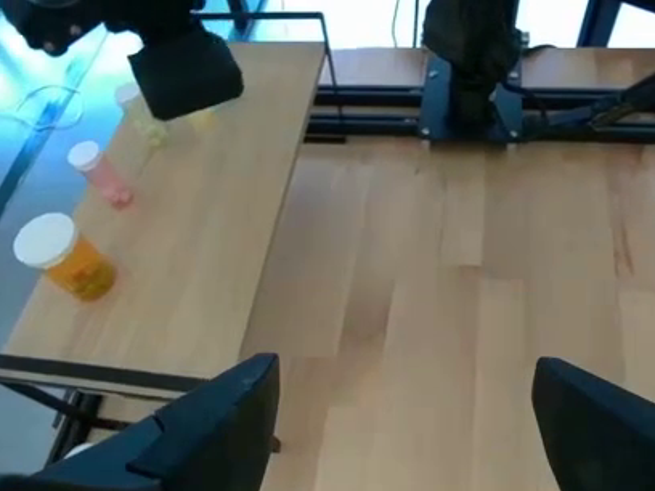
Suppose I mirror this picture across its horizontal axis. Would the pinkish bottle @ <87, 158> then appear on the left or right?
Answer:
Left
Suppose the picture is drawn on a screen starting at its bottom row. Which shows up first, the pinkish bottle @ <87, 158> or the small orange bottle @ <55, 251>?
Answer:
The small orange bottle
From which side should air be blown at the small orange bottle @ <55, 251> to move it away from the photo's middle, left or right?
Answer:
Right
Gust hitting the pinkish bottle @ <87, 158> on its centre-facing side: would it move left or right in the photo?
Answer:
Left
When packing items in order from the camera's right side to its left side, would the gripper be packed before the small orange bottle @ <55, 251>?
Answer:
Yes
